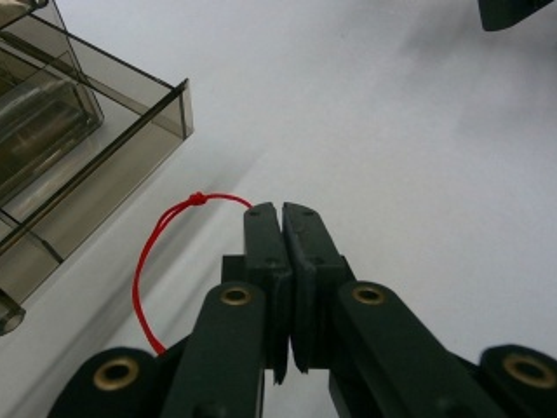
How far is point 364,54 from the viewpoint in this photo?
0.265m

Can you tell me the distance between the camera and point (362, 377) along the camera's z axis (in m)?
0.066

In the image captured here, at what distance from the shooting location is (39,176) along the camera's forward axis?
0.189m

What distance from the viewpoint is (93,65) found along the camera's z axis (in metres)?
0.160

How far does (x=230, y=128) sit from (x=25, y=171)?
0.363 ft

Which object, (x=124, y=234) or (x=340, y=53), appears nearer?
(x=124, y=234)

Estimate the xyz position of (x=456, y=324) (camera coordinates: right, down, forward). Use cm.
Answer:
(7.3, 4.7, 16.0)

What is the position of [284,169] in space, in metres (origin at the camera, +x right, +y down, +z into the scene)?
(0.003, -0.021, 0.202)

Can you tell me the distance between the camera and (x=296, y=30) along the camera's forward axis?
10.98 inches

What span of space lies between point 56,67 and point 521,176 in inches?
9.62

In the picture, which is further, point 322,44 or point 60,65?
point 322,44

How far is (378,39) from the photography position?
0.909 feet

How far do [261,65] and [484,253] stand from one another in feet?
0.567

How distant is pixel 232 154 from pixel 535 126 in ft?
0.581

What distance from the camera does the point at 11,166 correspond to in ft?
0.567

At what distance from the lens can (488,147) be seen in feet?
0.722

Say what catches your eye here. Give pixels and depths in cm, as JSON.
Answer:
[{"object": "box", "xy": [9, 131], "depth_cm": 16.5}]

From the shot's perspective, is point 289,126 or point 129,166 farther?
point 289,126
